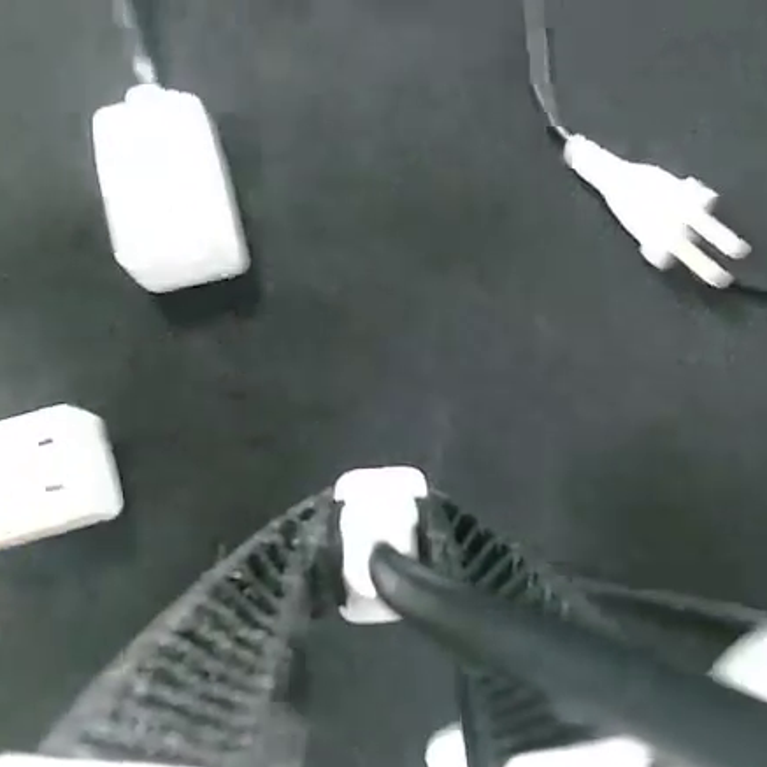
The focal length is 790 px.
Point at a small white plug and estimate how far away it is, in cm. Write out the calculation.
Pixel: (664, 209)
Edge pixels: (639, 246), (667, 172)
Apparent size = sqrt((667 - 639)^2 + (246 - 172)^2) = 79 px
Real size: about 2.0 cm
Depth = focal length * real size / apparent size = 790 * 2.0 / 79 = 20.0 cm
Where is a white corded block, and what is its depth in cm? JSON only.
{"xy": [23, 478], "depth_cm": 20.1}
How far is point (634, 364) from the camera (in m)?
0.219
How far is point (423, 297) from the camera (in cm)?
22.4
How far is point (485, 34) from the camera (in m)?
0.236
